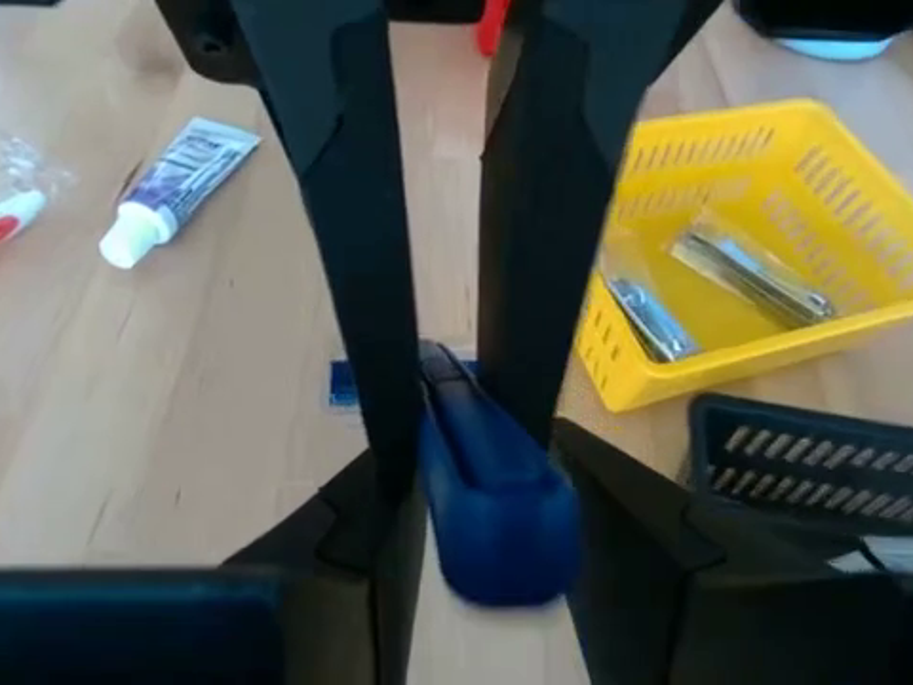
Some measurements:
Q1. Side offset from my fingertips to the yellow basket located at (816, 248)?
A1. Right: 17.0 cm.

